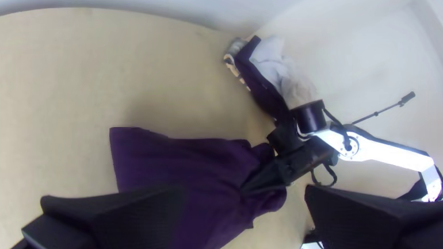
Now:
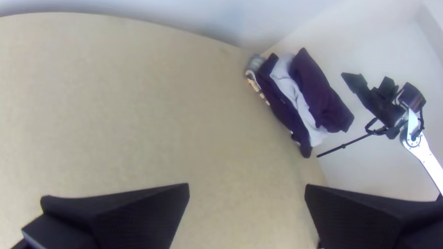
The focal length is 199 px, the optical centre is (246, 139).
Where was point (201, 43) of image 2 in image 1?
[175, 27]
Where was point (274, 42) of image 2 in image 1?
[257, 27]
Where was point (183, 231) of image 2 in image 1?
hidden
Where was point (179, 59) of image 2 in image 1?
[148, 45]
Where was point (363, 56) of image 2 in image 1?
[353, 41]
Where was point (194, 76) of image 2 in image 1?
[163, 62]
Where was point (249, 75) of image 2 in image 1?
[228, 59]
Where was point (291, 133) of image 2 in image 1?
[274, 120]
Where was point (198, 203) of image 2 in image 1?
hidden
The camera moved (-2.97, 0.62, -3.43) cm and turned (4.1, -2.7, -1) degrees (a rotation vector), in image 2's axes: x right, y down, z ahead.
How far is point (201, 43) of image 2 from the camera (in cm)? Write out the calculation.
In image 1: (175, 27)
Lens distortion: too large to triangulate
Depth ≈ 44.7 cm
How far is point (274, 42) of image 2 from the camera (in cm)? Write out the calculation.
In image 1: (257, 27)
Lens distortion: too large to triangulate
Depth ≈ 101.1 cm
